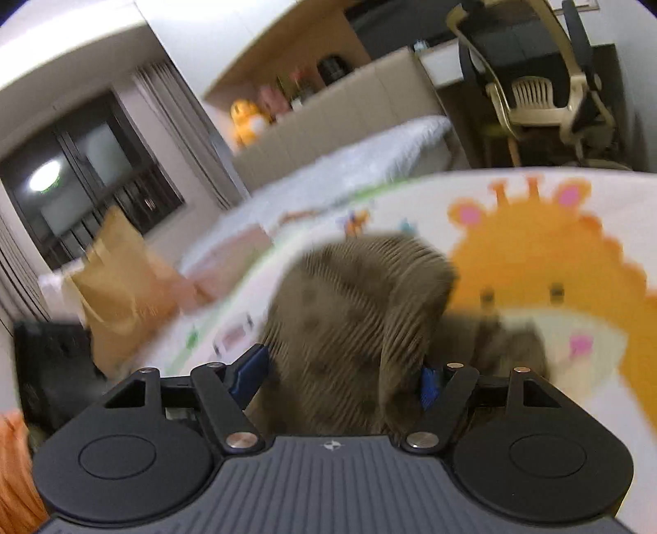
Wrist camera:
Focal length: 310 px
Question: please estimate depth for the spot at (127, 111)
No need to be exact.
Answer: about 199 centimetres

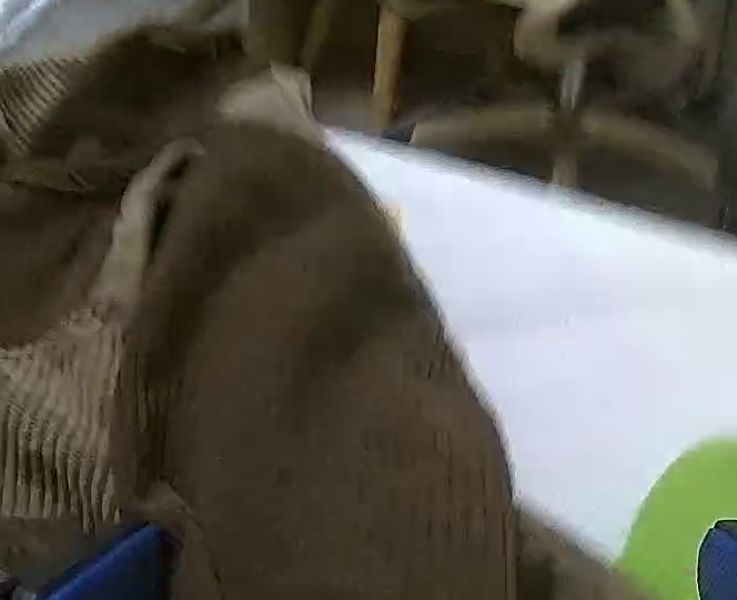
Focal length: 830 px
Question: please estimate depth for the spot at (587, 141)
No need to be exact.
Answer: about 123 centimetres

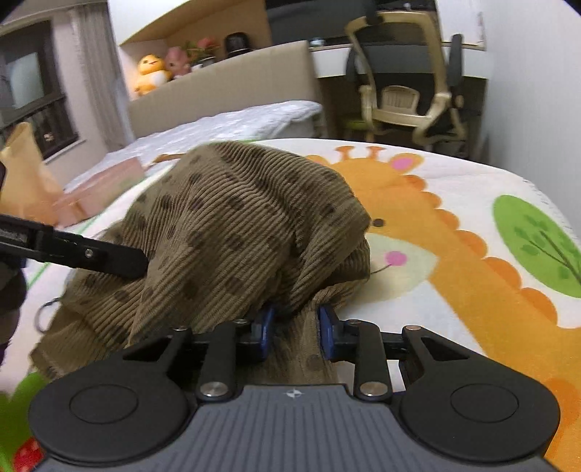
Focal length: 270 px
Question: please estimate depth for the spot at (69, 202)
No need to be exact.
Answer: about 46 centimetres

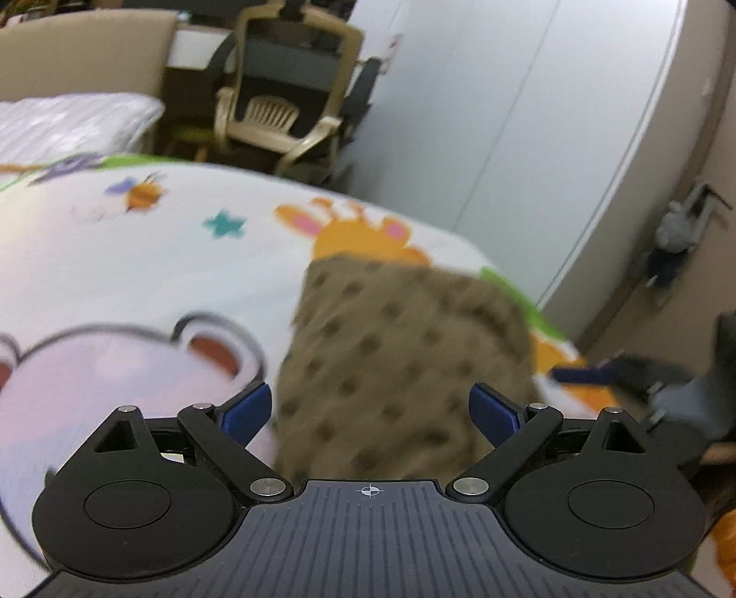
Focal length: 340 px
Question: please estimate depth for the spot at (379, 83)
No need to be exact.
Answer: about 130 centimetres

